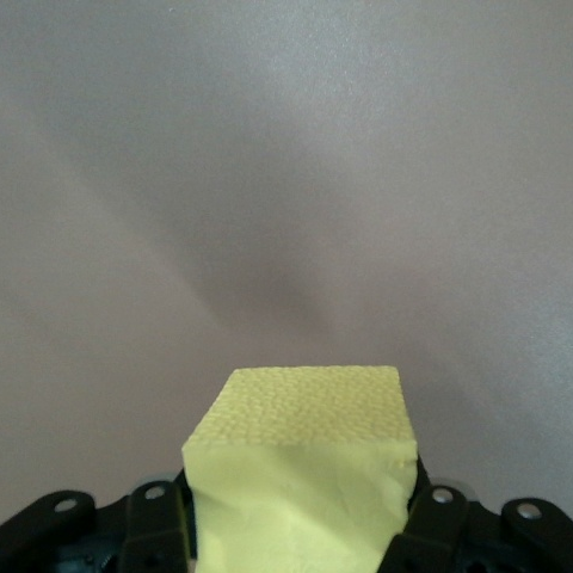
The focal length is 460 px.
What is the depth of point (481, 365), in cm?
27.6
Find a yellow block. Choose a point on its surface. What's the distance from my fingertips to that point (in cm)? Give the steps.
Where the fingertips would meet: pixel (311, 466), depth ≈ 16.4 cm
Yellow block: pixel (301, 456), depth ≈ 11.4 cm
Ahead = object depth - fingertip depth = 11.4 - 16.4 = -5.0 cm
Right of the fingertips ≈ 0.1 cm
Down from the fingertips ≈ -2.2 cm
Total distance = √(ahead² + right² + down²) = √((-5.0)² + 0.1² + (-2.2)²) = 5.5 cm
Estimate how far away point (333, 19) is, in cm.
24.5
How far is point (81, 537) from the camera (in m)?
0.103
